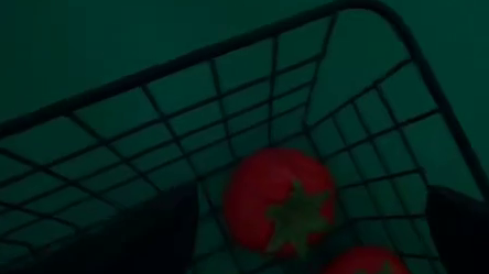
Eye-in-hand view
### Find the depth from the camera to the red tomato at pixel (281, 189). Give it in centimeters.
19.8cm.

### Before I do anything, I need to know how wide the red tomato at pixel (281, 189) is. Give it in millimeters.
63mm.

